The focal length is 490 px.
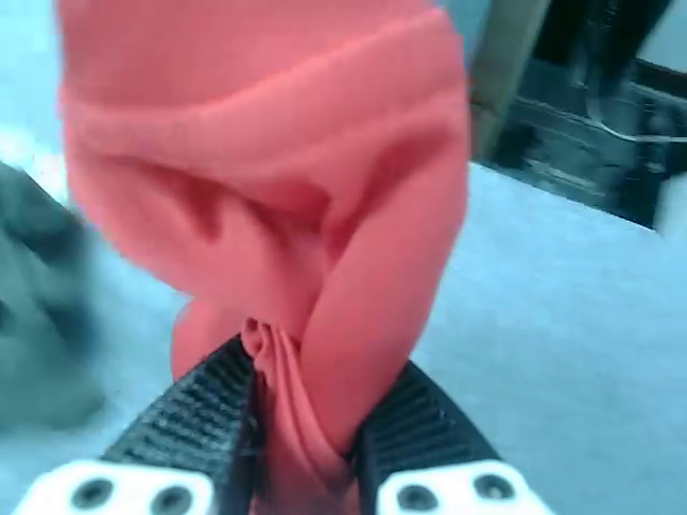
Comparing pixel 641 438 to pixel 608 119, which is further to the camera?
pixel 608 119

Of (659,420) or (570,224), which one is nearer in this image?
(659,420)

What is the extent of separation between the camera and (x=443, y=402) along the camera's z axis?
9.6cm

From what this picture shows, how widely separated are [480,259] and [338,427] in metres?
0.32

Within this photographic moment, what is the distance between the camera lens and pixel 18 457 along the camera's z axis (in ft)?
1.11

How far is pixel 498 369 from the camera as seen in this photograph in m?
0.35

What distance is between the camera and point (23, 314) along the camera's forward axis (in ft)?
1.08

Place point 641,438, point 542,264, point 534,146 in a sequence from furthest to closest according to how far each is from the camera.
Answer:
point 534,146
point 542,264
point 641,438

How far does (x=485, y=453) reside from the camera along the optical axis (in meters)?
0.08

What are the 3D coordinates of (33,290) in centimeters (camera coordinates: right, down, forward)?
(-20.8, 2.6, 33.5)

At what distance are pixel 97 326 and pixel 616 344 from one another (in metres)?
0.39

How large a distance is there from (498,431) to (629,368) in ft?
0.35

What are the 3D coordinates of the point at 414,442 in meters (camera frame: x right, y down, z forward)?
(0.014, 0.034, 0.088)

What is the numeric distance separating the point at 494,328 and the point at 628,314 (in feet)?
0.33

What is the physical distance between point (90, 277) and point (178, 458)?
361mm

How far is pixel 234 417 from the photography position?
0.301ft

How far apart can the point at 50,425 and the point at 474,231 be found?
13.89 inches

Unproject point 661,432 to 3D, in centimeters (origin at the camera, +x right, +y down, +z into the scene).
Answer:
(22.1, 12.3, 33.1)

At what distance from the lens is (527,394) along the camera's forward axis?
0.35 meters

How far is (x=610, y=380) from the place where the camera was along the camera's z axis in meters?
0.35

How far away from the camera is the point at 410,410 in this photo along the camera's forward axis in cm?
9.5

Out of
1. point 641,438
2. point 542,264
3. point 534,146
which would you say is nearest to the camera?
point 641,438

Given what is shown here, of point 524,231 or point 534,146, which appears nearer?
point 524,231
